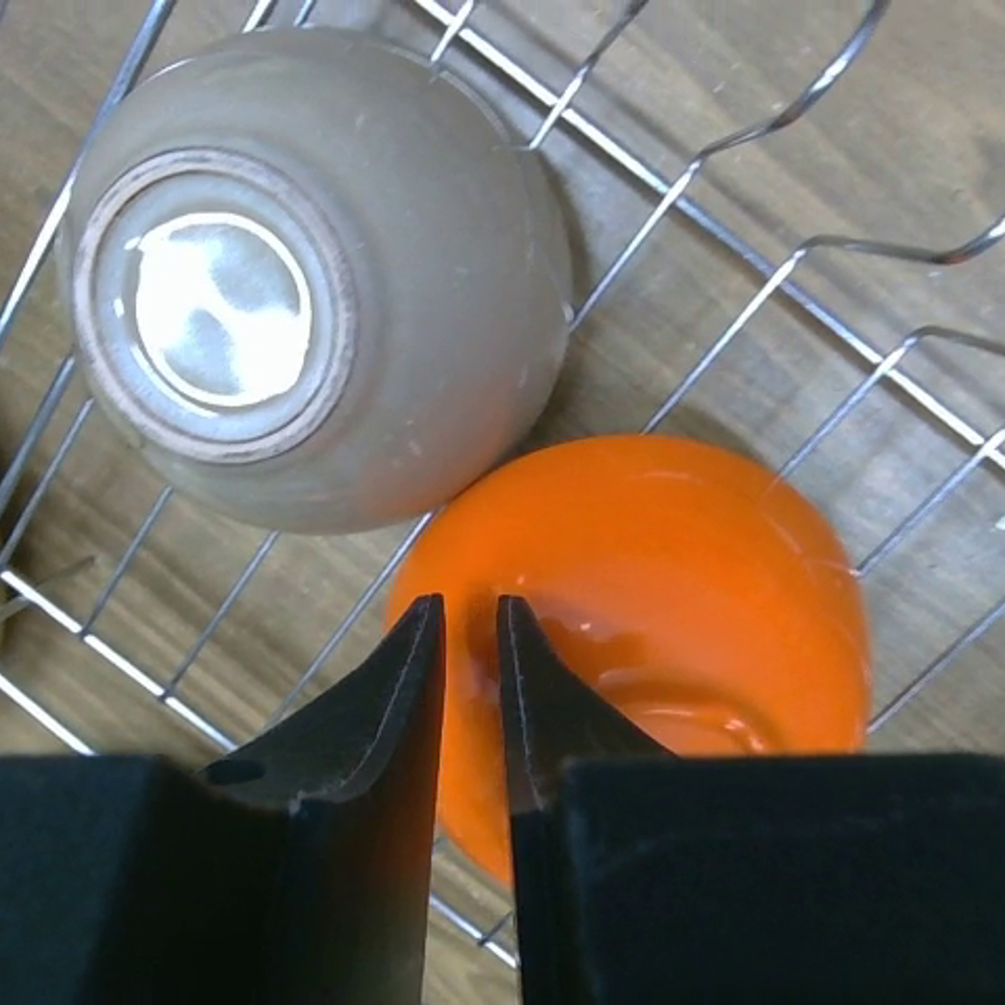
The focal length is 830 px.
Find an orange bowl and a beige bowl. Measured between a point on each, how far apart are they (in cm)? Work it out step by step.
Orange bowl: pixel (687, 585), depth ≈ 15.6 cm
Beige bowl: pixel (315, 250), depth ≈ 13.7 cm
Difference in the image plane ≈ 8.8 cm
Depth difference = 15.6 − 13.7 = 1.9 cm
Total distance = √(difference in the image plane² + depth difference²) = √(8.8² + 1.9²) = 9.0 cm
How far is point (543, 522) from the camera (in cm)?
16.5
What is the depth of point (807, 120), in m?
0.196
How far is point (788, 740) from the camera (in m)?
0.155
